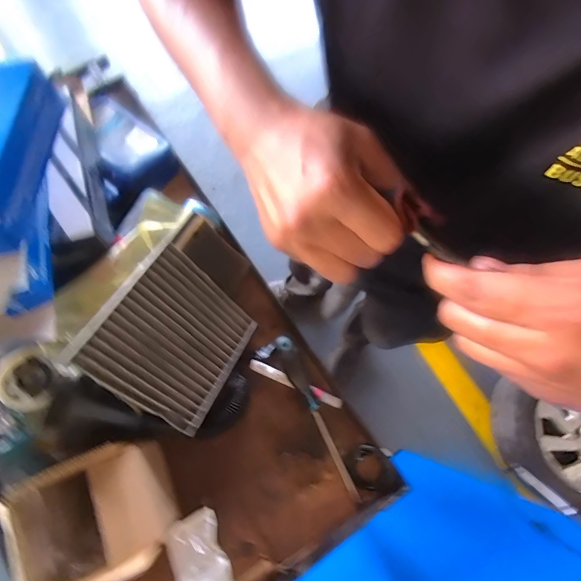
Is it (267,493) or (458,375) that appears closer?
(267,493)

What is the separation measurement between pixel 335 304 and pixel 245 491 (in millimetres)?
352

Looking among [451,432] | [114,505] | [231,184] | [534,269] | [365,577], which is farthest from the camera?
[231,184]

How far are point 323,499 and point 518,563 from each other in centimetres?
29.2

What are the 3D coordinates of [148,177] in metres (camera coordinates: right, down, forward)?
(-0.230, -0.183, 0.568)

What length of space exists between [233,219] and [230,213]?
3.0 centimetres

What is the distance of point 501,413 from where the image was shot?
1304 mm

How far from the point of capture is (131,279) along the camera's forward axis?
422 mm

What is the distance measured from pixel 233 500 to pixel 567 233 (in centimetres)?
48.9

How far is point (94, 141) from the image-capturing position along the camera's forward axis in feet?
1.81

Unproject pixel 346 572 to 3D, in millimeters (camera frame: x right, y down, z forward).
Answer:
(106, 527, 656)

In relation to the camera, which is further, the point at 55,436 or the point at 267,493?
the point at 267,493

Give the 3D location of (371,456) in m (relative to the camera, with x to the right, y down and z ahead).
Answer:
(0.116, 0.236, 0.499)

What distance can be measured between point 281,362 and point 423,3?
45.4 cm

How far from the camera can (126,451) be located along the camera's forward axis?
0.41 meters

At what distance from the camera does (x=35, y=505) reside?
1.172 feet

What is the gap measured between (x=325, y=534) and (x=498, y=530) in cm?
31.2

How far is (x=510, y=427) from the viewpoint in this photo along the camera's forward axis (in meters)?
1.26

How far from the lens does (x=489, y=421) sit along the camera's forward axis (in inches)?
50.84

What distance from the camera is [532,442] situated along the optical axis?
1.23 m

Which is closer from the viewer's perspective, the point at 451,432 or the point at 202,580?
the point at 202,580

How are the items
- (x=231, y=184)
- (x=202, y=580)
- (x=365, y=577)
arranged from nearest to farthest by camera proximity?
(x=202, y=580) < (x=365, y=577) < (x=231, y=184)

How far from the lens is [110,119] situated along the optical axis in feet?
1.89
